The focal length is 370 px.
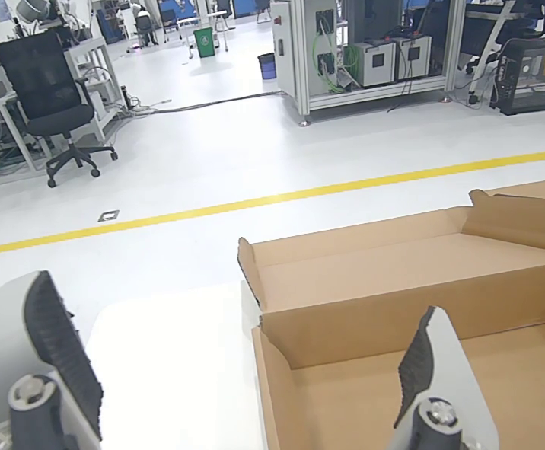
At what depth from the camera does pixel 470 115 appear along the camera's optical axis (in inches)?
112.38

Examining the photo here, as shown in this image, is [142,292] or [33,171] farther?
[33,171]

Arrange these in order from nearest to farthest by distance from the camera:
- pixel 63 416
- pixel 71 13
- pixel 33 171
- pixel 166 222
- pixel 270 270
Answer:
pixel 63 416 < pixel 270 270 < pixel 166 222 < pixel 33 171 < pixel 71 13

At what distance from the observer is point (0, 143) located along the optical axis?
3.774m

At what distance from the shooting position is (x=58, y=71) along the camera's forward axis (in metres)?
2.980

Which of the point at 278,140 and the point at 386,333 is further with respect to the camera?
the point at 278,140

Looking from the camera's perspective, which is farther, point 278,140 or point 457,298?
point 278,140

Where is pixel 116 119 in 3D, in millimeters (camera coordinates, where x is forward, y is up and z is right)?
(4166, 1196, -1761)

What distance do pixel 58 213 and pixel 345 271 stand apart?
8.466 feet

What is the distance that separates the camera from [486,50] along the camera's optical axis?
292.0 cm

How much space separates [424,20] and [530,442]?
3719mm

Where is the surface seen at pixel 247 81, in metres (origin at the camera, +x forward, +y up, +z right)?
(4.669, 1.697, -0.316)

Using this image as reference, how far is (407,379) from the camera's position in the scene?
0.109 m

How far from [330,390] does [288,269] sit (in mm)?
187

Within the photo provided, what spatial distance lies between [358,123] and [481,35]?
3.600 feet

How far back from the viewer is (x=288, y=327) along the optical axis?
0.338m

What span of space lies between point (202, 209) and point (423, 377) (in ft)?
7.052

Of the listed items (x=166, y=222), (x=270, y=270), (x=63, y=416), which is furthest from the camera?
(x=166, y=222)

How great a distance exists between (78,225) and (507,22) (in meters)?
3.483

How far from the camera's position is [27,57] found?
9.448ft

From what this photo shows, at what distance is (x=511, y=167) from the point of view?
7.104ft

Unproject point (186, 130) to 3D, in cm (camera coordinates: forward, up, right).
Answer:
(345.5, 86.0, -78.7)

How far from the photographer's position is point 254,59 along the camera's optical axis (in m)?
5.315
